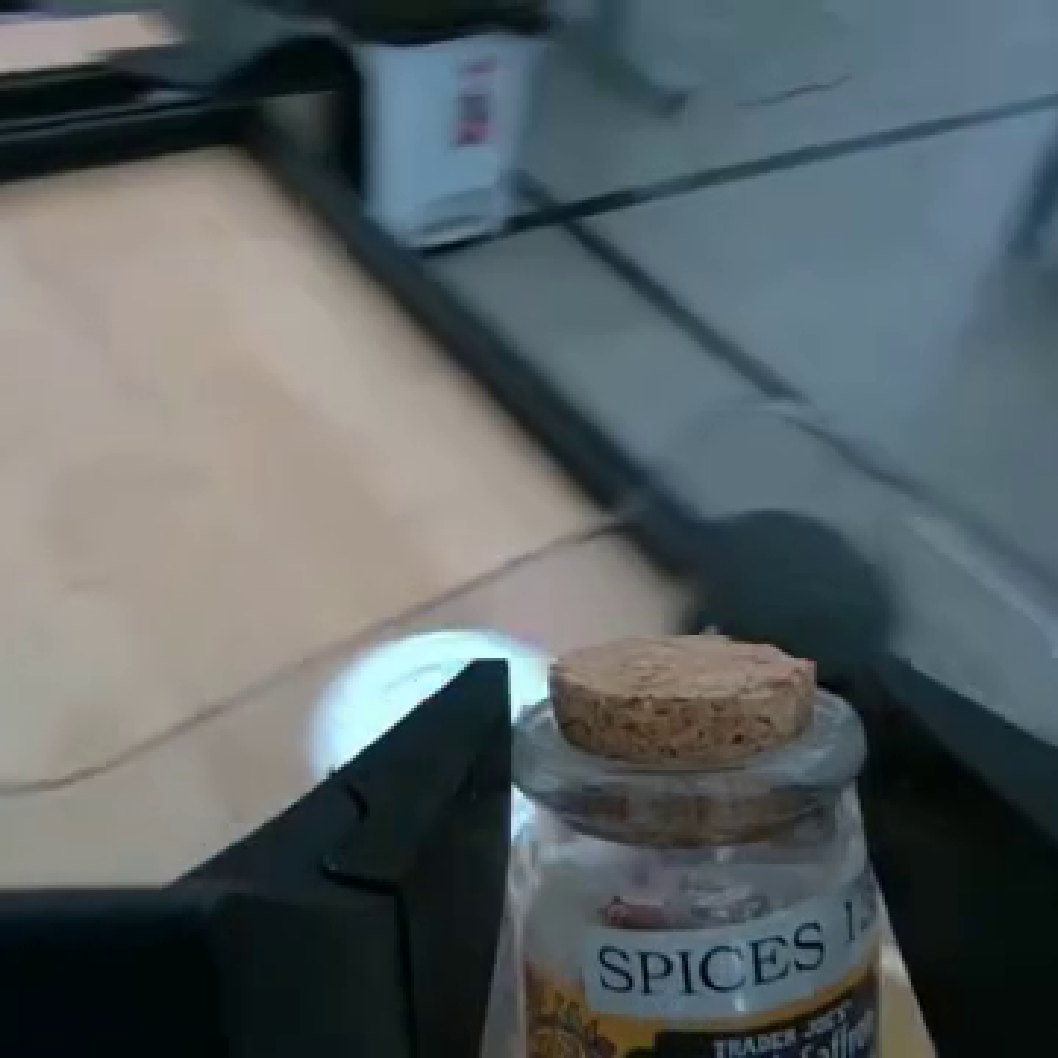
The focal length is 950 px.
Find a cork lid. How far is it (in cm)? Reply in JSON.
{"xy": [671, 700], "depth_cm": 9.7}
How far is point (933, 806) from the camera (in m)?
0.083
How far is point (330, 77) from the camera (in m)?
0.519
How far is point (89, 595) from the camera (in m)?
0.302
